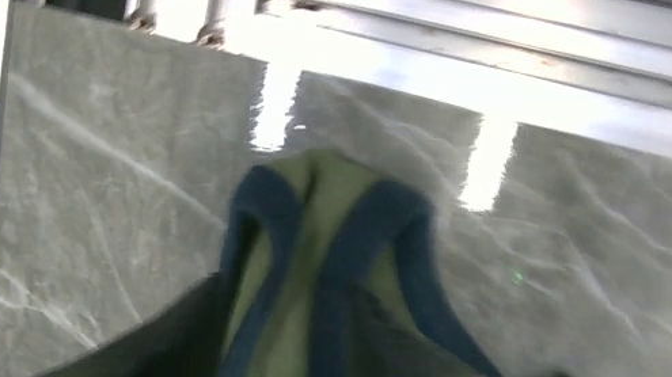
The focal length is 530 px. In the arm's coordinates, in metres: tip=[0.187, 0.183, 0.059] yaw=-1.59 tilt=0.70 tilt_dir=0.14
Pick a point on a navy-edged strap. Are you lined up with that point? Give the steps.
Navy-edged strap: at (265, 204)
Spot straight below the gripper: (293, 273)
Offset right in the picture ≈ -0.008 m
Offset up in the picture ≈ 0.022 m
Picture right, in the arm's axes = (cos(yaw), sin(yaw)) = (cos(-1.59), sin(-1.59)) = (-0.019, -1.000)
Picture up, in the arm's axes = (-sin(yaw), cos(yaw)) = (1.000, -0.019)
Move = offset right × picture right + offset up × picture up = -0.008 × (-0.019, -1.000) + 0.022 × (1.000, -0.019) = (0.022, 0.008) m
New position = tip + move = (0.187, 0.183) + (0.022, 0.008) = (0.209, 0.191) m
Length of the move = √(0.022² + 0.008²) = 0.023 m
Lined up (within 0.02 m)? 0.023 ≥ 0.02, so no
